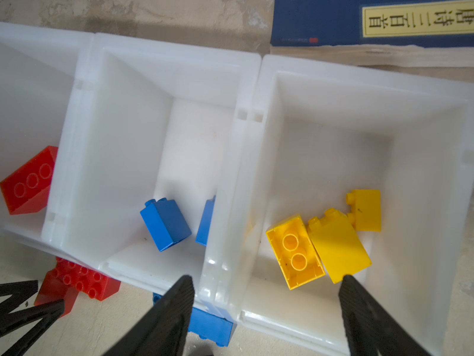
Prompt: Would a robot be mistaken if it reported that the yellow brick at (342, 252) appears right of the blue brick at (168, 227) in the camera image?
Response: No

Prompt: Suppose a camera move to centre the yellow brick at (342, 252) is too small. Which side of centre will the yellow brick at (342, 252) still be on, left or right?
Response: Right

